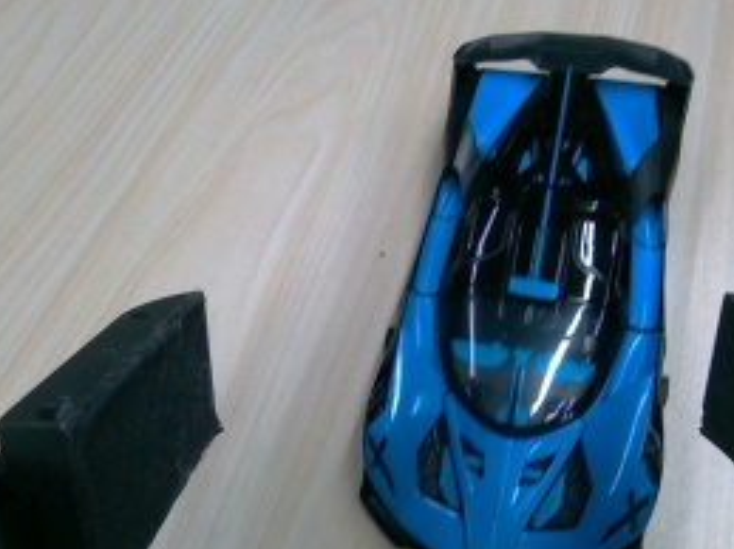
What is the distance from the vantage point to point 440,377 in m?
0.145

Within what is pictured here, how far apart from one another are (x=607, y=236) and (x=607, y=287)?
0.014 metres

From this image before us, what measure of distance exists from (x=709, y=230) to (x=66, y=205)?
213 mm

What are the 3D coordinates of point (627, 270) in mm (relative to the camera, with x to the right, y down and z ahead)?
(65, -1, 149)

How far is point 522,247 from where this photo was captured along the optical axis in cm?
15.2

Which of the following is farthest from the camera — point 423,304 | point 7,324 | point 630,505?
point 7,324

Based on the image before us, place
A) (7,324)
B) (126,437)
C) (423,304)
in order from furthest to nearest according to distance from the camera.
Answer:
(7,324)
(423,304)
(126,437)

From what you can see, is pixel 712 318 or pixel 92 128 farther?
pixel 92 128

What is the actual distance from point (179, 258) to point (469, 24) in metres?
0.140

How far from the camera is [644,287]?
0.147m

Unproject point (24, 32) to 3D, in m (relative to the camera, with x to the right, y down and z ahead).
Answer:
(-0.148, -0.105, 0.277)

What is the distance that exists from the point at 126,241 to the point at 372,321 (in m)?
0.090

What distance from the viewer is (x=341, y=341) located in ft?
0.589

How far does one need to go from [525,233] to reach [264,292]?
8.2 cm

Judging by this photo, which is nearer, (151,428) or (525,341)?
(151,428)

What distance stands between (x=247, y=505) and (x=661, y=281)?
0.120 metres

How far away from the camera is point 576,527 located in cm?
12.8

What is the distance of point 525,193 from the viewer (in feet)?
0.523

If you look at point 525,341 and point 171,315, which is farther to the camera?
point 525,341

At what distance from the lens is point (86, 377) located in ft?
0.236

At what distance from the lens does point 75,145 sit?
237 mm

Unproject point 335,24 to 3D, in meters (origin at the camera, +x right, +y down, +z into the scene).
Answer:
(-0.012, -0.100, 0.248)

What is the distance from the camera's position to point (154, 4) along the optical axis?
273mm
